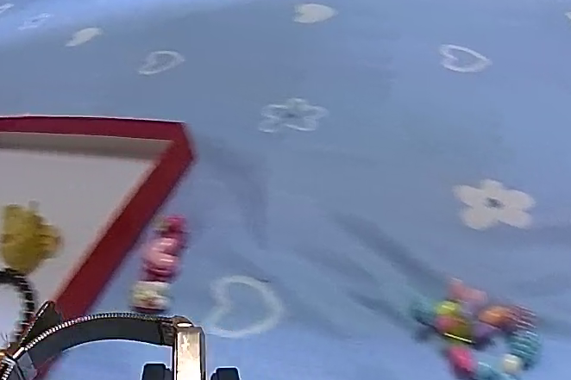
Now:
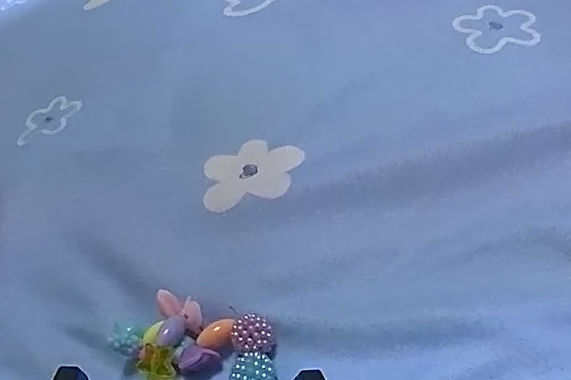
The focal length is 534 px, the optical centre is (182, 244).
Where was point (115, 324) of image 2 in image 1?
[412, 298]
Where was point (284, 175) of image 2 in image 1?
[522, 212]
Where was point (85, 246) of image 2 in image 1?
[363, 233]
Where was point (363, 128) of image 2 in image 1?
out of view
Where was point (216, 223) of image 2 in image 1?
[476, 237]
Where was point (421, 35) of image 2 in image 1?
out of view
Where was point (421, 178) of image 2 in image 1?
out of view
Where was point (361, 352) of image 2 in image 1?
out of view
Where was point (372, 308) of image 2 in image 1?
out of view
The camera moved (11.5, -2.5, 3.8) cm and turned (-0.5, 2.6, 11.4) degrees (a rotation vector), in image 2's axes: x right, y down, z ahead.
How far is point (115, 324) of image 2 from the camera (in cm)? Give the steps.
Same point in image 1: (412, 298)
Lens distortion: too large to triangulate
Depth by eye ≈ 18.7 cm
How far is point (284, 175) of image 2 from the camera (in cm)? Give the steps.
Same point in image 1: (522, 212)
Lens distortion: too large to triangulate
Depth by eye ≈ 19.8 cm
